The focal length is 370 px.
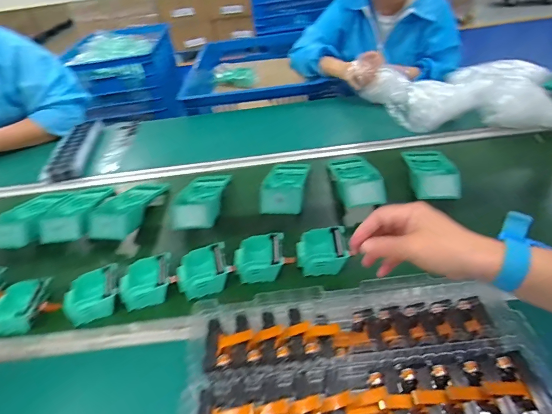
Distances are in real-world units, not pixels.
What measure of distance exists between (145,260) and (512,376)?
0.537 m

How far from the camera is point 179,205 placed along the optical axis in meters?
0.744

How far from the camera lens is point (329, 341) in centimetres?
44.6

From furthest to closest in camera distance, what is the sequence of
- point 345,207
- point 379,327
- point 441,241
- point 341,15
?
point 341,15 > point 345,207 > point 379,327 > point 441,241

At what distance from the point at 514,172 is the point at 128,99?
179.1cm

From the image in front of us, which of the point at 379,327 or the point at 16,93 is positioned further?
the point at 16,93

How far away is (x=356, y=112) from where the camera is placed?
1125 mm

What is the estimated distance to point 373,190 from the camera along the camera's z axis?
2.372ft

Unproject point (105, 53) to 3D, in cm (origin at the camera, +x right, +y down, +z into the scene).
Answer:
(-98.4, -89.4, 214.0)

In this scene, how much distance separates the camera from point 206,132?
4.594ft

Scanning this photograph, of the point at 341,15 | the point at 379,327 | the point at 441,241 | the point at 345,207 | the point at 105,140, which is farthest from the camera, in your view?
the point at 341,15

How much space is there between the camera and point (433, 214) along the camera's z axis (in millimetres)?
359

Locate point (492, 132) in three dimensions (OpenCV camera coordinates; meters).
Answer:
(0.540, -0.187, 0.894)

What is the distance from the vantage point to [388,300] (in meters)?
0.476

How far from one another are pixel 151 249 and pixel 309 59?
0.842m

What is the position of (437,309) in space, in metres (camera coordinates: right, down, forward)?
(0.203, 0.129, 0.461)

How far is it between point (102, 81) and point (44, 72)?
75.6cm

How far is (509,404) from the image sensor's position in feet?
1.151

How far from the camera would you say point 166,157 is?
1.438 metres

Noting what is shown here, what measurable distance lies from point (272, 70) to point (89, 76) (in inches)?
36.07

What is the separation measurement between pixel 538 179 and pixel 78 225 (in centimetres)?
95.0

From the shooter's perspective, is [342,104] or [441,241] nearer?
[441,241]
